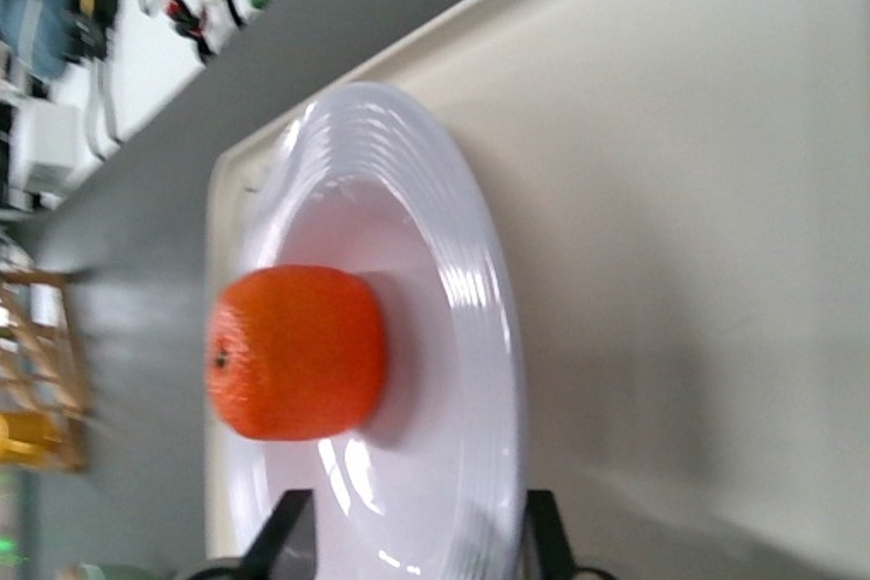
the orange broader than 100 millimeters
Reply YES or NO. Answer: NO
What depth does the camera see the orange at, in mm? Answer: 223
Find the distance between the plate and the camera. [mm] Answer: 243
